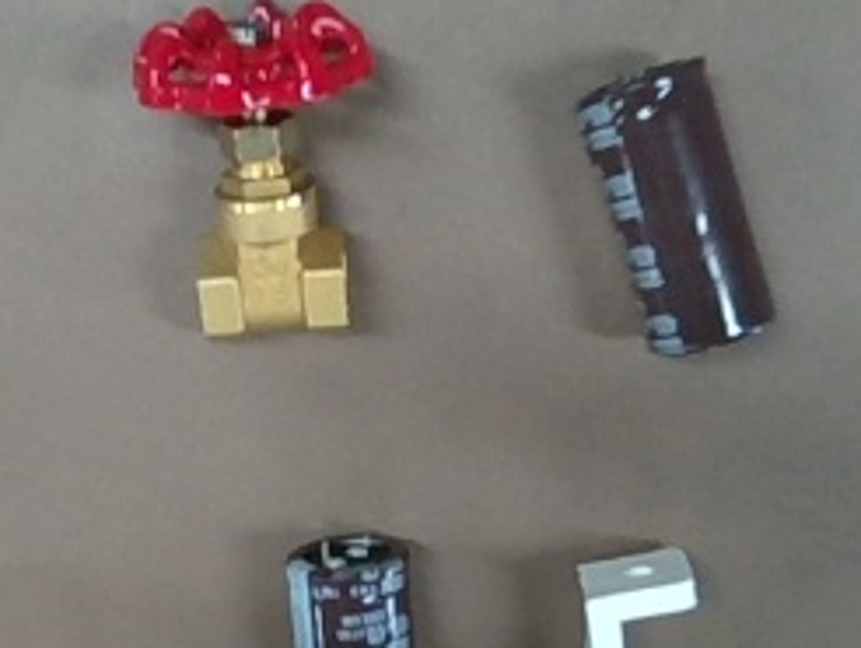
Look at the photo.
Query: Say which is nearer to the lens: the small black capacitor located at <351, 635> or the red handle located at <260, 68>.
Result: The red handle
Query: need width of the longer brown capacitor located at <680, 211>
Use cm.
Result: About 2.8 centimetres
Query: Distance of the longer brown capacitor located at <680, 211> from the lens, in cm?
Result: About 29.7 centimetres
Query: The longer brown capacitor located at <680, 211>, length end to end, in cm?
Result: About 6.3 centimetres
